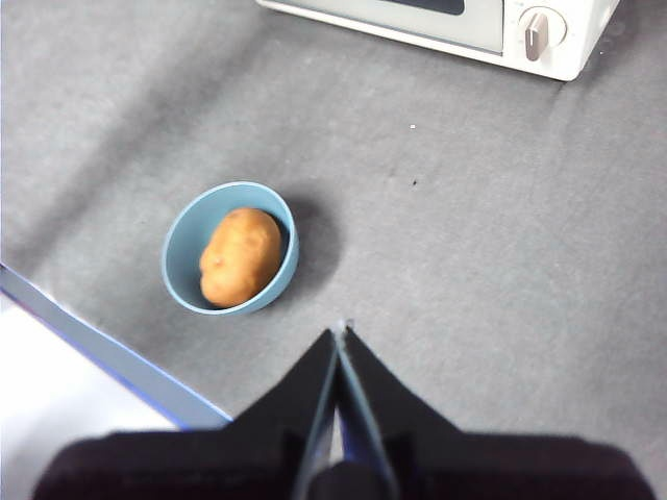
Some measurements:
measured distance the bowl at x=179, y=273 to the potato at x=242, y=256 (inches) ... 2.6
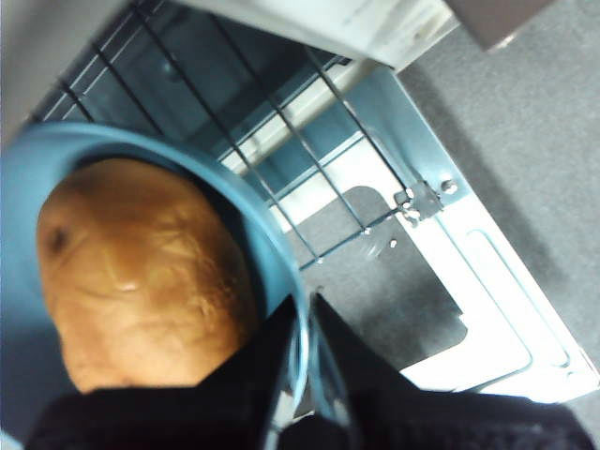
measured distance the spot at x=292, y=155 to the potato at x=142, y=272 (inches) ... 4.1
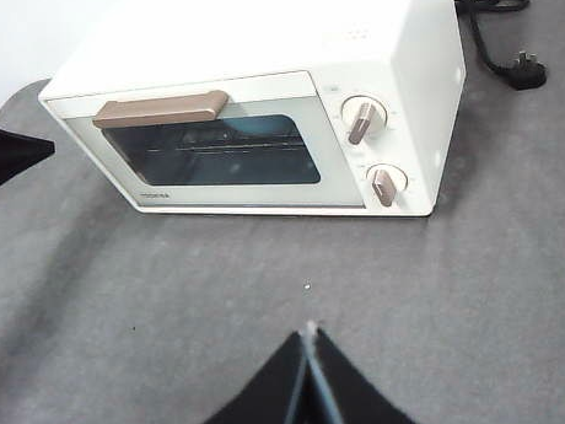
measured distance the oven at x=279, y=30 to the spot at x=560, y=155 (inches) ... 11.5
